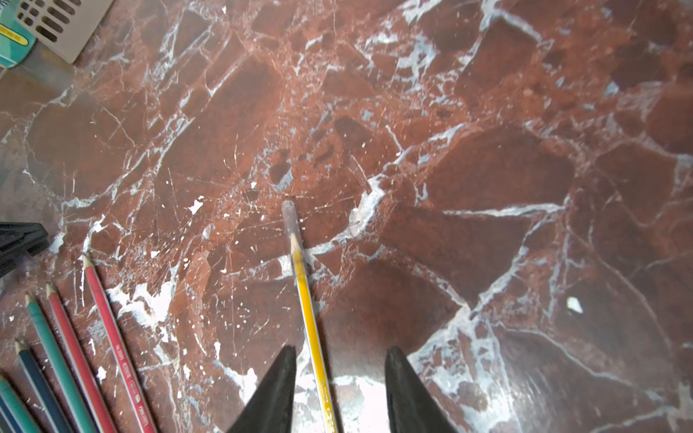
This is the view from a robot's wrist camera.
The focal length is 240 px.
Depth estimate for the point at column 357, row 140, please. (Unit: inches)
6.5
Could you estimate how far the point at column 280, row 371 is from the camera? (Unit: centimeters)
7.8
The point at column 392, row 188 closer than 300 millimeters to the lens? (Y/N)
Y.
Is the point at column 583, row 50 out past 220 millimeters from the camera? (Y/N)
N.
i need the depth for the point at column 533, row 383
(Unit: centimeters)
12.1
